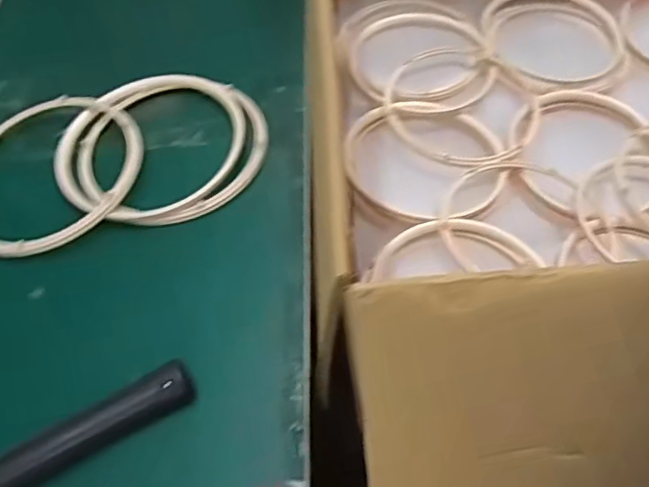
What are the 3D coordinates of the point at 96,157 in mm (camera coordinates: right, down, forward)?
(-172, -65, 456)

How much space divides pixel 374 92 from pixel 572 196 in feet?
0.641

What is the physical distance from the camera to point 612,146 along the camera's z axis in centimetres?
53.3

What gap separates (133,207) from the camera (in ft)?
1.403

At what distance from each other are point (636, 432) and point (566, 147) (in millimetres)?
339

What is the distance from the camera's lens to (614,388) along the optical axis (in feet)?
0.831

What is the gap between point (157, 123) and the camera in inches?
18.81

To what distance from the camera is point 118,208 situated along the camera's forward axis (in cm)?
42.5

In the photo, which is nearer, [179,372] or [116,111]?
[179,372]

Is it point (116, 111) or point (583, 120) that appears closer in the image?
point (116, 111)

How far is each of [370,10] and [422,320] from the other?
44.0 centimetres

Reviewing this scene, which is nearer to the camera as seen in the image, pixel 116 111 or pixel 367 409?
pixel 367 409

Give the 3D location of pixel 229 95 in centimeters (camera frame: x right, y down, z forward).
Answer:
(-7.4, -11.6, 46.9)

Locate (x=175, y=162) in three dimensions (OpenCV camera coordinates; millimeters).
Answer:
(-112, -60, 451)

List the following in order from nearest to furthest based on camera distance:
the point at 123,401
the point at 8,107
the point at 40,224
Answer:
the point at 123,401 → the point at 40,224 → the point at 8,107

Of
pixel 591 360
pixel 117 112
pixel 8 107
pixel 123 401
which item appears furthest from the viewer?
pixel 8 107

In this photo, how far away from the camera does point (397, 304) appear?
0.239 metres

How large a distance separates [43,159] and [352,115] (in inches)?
10.07

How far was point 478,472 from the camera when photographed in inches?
11.02

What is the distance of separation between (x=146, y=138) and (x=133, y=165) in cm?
4.0

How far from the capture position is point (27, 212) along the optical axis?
426 millimetres

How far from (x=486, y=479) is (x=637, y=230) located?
276 millimetres

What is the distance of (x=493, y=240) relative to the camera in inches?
17.74
